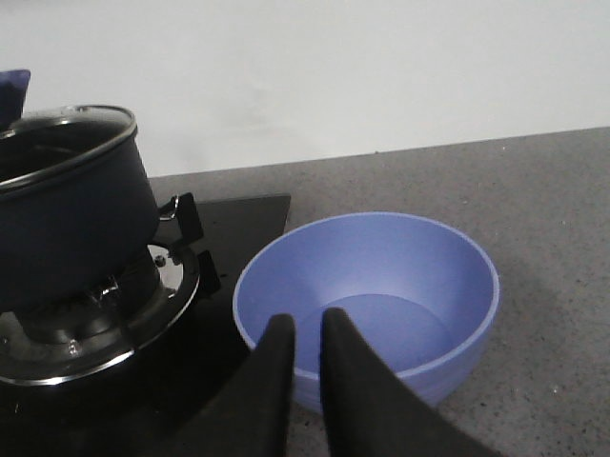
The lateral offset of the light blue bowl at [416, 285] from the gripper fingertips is 7.8 cm to the right.
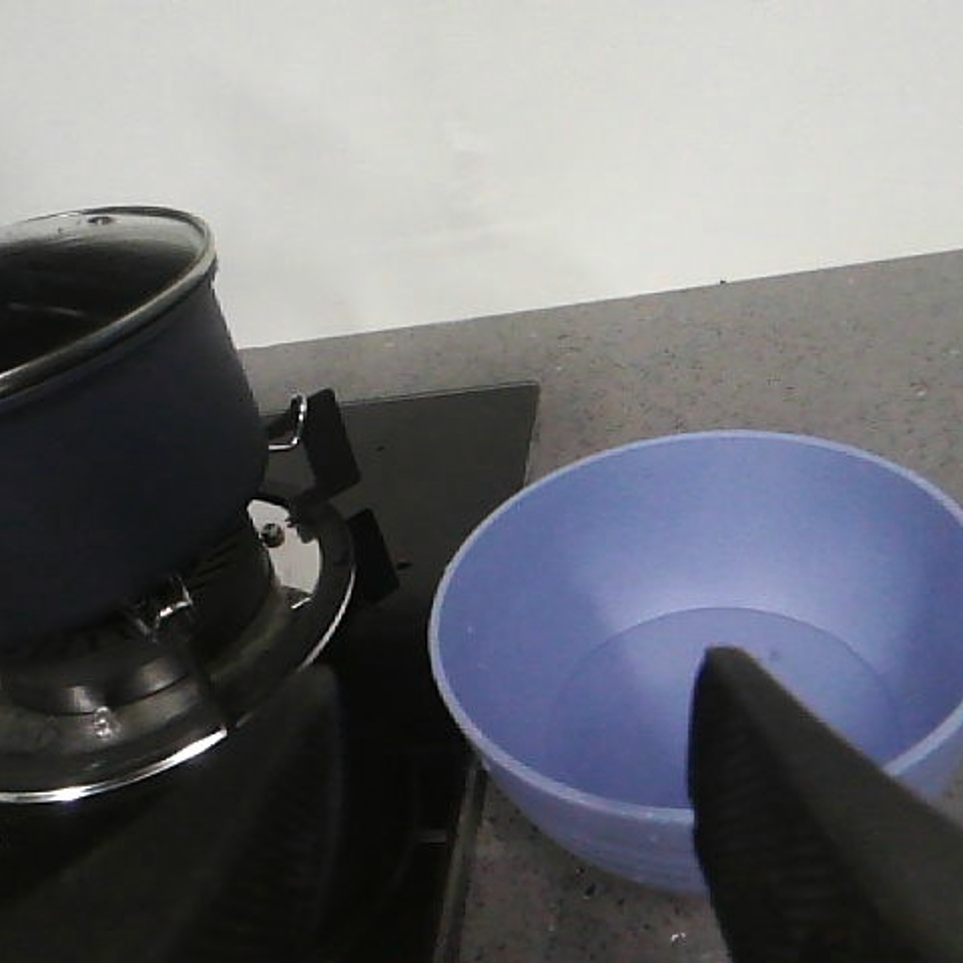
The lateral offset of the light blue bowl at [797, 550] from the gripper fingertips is 9.4 cm to the right.
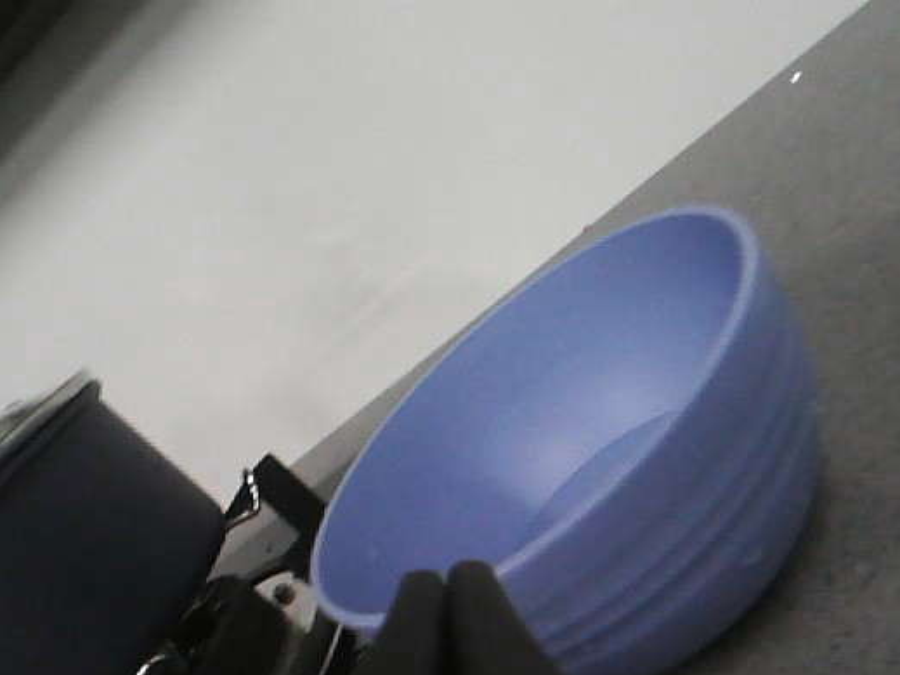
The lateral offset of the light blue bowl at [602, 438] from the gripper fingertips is 5.5 cm to the right.
